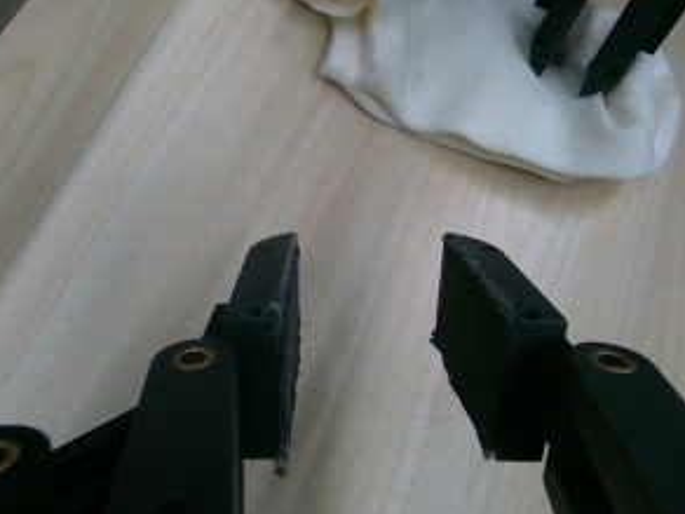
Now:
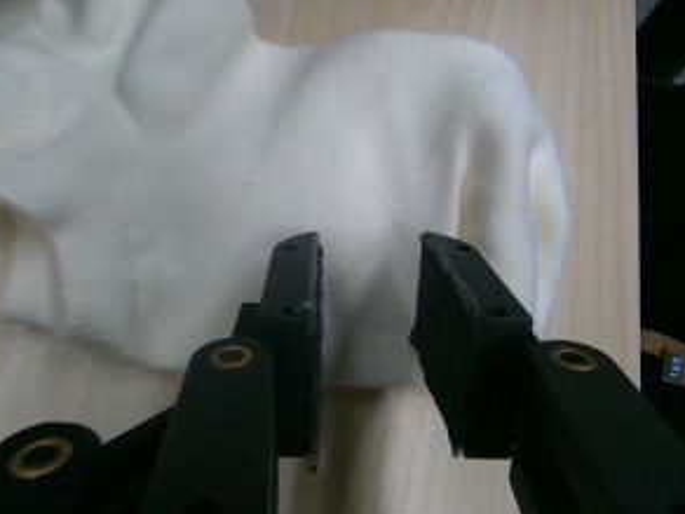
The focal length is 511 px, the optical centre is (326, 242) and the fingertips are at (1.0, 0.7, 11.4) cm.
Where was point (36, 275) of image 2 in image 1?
[352, 48]
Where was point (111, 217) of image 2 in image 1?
[406, 24]
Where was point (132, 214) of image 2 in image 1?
[417, 25]
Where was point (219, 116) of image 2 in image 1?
out of view
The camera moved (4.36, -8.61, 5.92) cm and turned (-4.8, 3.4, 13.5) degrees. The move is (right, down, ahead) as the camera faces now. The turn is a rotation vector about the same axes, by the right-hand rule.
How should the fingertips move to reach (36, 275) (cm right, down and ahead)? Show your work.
Same point in image 1: (352, 48)
Lens distortion: small
With the camera's turn undone = (352, 48) rotated by (4.8, -3.4, -13.5) degrees = (269, 0)
Disparity in y = 0 - 275 = -275 px
Pixels from centre = 0 - 242 = -242 px
Depth = (focal length * move down - pixels from centre * move ahead) / disparity = (511 * (-8.61) - (-242) * 5.92) / (-275) = (-4399.71 - (-1432.64)) / (-275) = -2967.07 / (-275) = 10.8 cm
Right of the camera = (x - centre x) * depth / focal length = (36 - 326) * 10.8 / 511 = -6.1 cm
Down from the camera = (y - centre y) * depth / focal length = (275 - 242) * 10.8 / 511 = 0.7 cm
Offset = (right, down, depth) - fingertips = (-6.1, 0.7, 10.8) - (1.0, 0.7, 11.4) = (-7.1, 0.0, -0.6) cm
Is that point where the fingertips would close? no
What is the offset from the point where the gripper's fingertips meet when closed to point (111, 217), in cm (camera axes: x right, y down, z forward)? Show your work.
Same point in image 1: (406, 24)
Lens distortion: small
With the camera's turn undone = (406, 24) rotated by (4.8, -3.4, -13.5) degrees = (318, -37)
Disparity in y = -37 - 217 = -254 px
Pixels from centre = -37 - 242 = -279 px
Depth = (focal length * move down - pixels from centre * move ahead) / disparity = (511 * (-8.61) - (-279) * 5.92) / (-254) = (-4399.71 - (-1651.68)) / (-254) = -2748.03 / (-254) = 10.8 cm
Right of the camera = (x - centre x) * depth / focal length = (111 - 326) * 10.8 / 511 = -4.5 cm
Down from the camera = (y - centre y) * depth / focal length = (217 - 242) * 10.8 / 511 = -0.5 cm
Offset = (right, down, depth) - fingertips = (-4.5, -0.5, 10.8) - (1.0, 0.7, 11.4) = (-5.5, -1.2, -0.6) cm
Is that point where the fingertips would close? no
